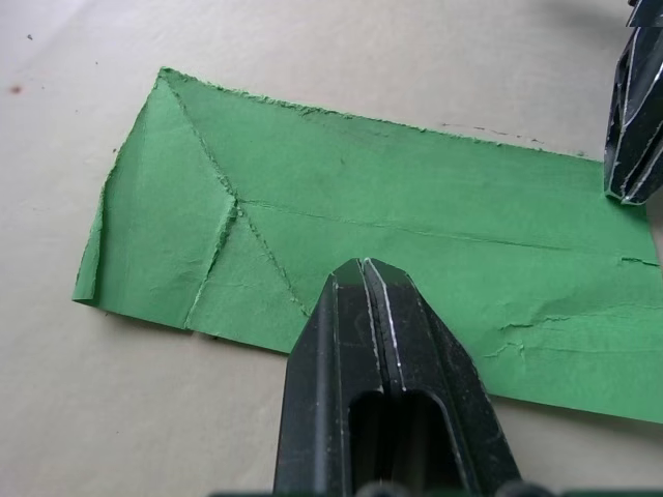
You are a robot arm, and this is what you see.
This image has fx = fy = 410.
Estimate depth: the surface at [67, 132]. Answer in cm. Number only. 12.4
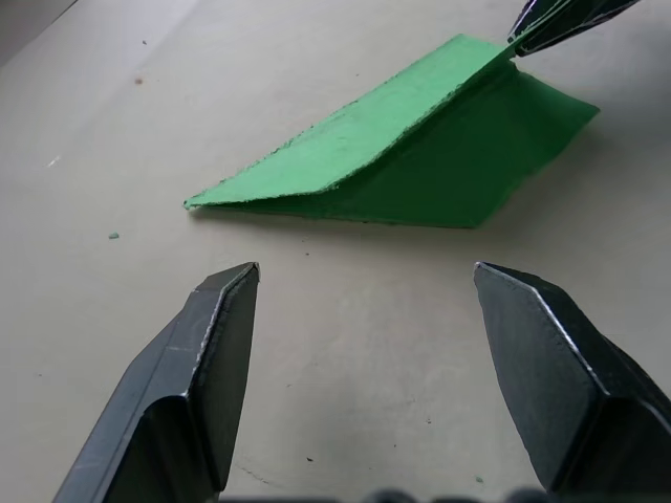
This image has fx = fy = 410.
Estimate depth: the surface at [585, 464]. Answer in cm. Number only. 6.2
